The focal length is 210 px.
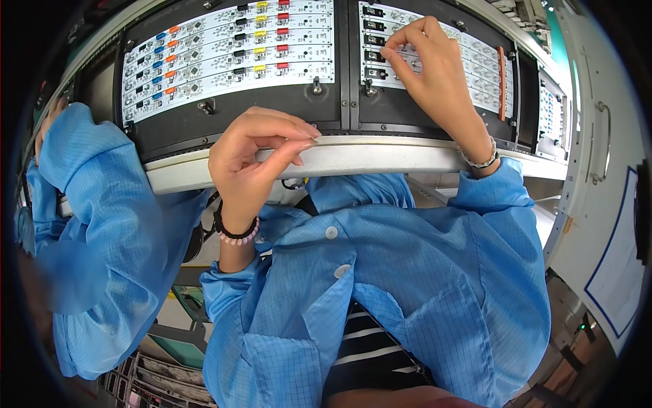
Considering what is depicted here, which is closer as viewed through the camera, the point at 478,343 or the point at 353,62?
the point at 478,343

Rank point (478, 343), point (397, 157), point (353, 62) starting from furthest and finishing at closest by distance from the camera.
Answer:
point (397, 157) → point (353, 62) → point (478, 343)

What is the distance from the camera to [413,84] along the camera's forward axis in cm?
17.1

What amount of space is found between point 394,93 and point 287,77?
12.5 centimetres

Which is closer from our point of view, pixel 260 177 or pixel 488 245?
pixel 260 177

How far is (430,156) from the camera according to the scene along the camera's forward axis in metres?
0.244

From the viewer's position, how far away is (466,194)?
0.253 meters

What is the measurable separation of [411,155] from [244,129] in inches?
7.67

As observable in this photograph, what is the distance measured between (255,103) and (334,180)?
9.34 inches

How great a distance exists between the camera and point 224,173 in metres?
0.139

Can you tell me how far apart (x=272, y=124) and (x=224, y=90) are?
0.407 ft

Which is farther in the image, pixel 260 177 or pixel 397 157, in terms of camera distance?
pixel 397 157

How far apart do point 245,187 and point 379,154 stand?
0.152 metres

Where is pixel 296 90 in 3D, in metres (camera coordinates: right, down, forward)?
(-0.041, -0.133, 0.197)

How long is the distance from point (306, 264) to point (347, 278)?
0.086 m

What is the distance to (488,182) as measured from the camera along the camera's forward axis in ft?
0.720

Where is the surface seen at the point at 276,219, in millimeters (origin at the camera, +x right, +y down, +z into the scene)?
(-121, 15, 424)

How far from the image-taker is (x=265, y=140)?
176 millimetres

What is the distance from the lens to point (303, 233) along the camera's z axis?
1.070 feet

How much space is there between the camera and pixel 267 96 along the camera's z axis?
19.5 cm

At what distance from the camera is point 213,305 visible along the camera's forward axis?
26.7cm

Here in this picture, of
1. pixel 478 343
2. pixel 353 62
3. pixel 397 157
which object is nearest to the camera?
pixel 478 343

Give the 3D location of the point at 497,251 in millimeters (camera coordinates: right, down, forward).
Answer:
(186, 45, 180)
